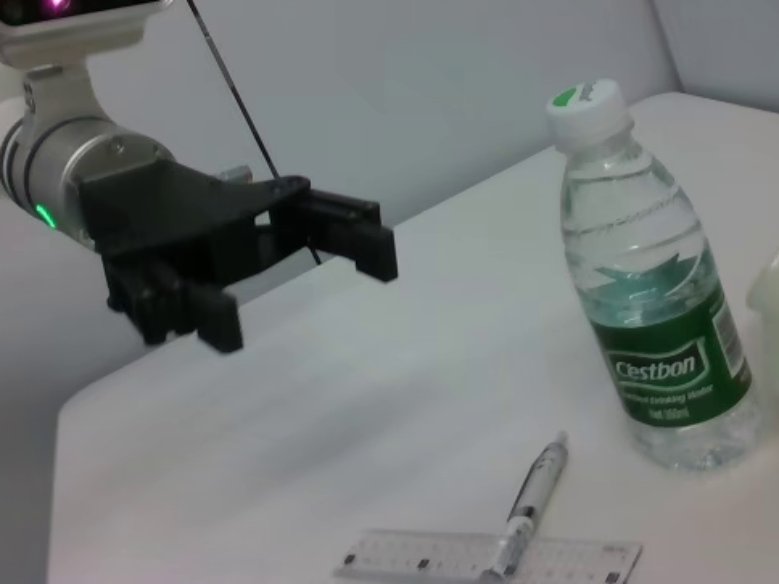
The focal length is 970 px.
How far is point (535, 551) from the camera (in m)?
0.426
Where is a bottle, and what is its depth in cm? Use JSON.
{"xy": [639, 261], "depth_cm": 40.4}
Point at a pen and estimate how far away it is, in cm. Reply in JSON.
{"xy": [530, 504], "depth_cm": 45.0}
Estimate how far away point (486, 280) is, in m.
0.690
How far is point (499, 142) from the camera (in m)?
0.892
